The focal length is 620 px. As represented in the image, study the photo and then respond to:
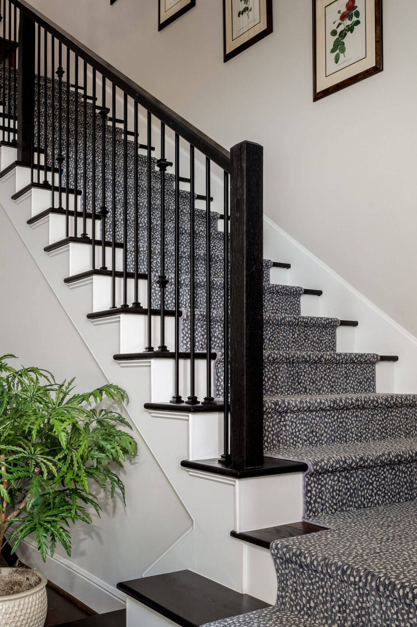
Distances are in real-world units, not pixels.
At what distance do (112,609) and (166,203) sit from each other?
1.88 m

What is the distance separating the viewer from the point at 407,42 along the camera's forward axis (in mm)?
2695

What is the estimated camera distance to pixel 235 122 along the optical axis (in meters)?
3.59

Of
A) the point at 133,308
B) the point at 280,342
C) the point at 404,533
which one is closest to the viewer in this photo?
the point at 404,533

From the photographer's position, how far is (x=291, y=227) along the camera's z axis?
3221 mm

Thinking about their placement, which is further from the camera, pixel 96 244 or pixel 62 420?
pixel 96 244

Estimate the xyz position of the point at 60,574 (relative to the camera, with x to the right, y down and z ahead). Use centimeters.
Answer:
(-65, 115, 262)

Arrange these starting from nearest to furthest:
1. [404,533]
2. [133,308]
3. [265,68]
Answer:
[404,533] < [133,308] < [265,68]

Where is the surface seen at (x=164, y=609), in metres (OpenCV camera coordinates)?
(-0.11, 0.75, 1.52)

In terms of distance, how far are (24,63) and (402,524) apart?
2.68 meters

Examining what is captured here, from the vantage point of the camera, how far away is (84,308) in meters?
2.43

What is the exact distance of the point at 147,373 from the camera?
2.07 m

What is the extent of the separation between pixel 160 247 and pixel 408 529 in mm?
1303

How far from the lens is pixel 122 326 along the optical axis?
2200 mm

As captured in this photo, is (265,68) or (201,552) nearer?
(201,552)

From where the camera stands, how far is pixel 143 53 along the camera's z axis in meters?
4.45

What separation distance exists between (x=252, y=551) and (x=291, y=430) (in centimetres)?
54

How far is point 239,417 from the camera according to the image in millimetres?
1727

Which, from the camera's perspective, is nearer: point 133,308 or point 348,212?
point 133,308

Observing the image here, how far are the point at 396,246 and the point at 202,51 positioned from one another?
1.96 m

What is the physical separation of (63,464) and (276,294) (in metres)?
1.40

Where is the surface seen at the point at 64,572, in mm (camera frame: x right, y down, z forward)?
(-624, 1124, 2586)

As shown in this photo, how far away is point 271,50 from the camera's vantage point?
336 cm
